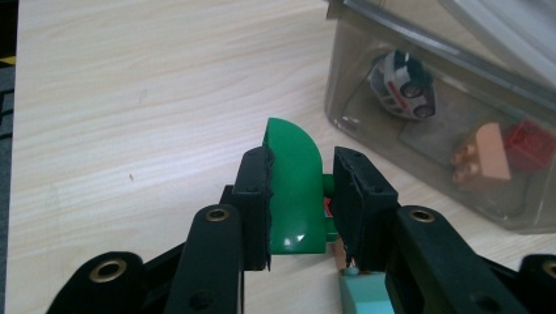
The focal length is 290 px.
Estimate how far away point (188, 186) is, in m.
0.229
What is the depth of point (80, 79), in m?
0.272
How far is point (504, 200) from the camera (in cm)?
22.7
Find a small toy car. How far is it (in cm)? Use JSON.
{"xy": [403, 84], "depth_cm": 22.9}
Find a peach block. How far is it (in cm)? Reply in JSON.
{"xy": [489, 153], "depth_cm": 21.0}
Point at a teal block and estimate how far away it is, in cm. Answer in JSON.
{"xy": [363, 295], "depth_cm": 17.4}
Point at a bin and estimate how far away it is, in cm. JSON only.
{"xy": [348, 98], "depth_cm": 22.1}
